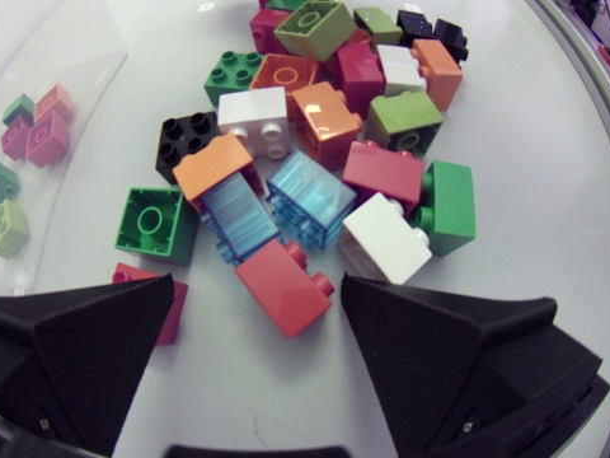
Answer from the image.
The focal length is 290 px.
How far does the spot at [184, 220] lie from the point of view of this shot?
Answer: 121 millimetres
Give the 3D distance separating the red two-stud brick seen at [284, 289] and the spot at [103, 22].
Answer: 242 millimetres
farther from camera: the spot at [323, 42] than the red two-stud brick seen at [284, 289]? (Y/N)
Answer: Y
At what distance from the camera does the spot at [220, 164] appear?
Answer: 113 millimetres
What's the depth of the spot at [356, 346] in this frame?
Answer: 120 millimetres
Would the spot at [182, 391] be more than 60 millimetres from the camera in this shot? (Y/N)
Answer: Y
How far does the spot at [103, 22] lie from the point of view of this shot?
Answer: 143 millimetres
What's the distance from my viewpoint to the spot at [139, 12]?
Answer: 218 millimetres
